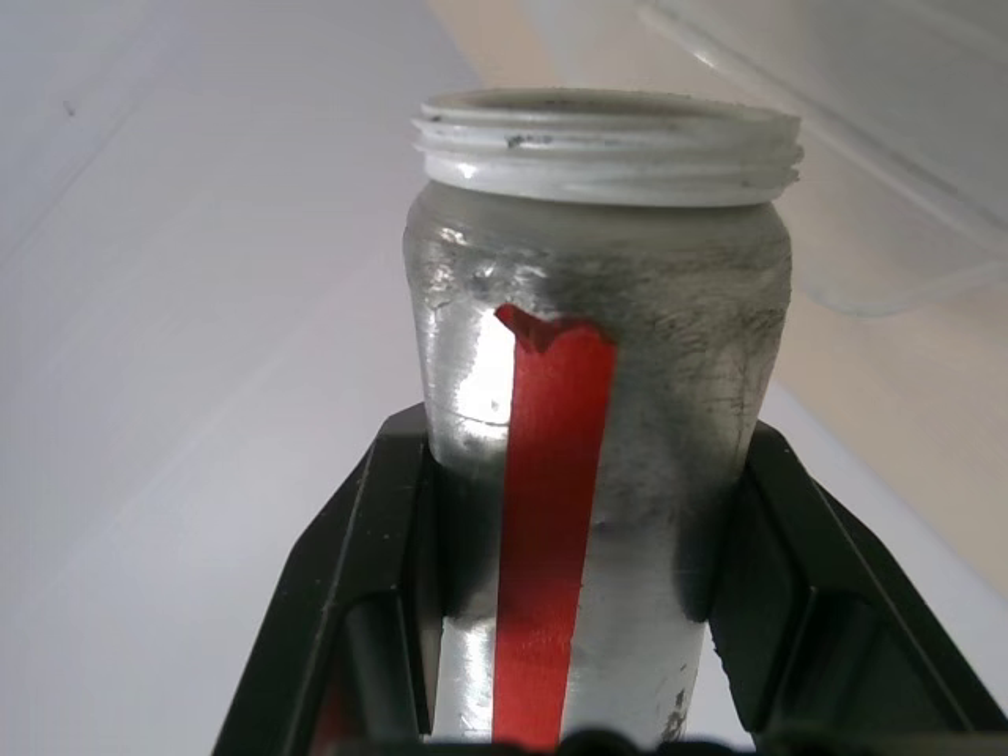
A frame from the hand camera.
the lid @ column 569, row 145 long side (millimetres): 38
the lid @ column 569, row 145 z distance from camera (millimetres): 57
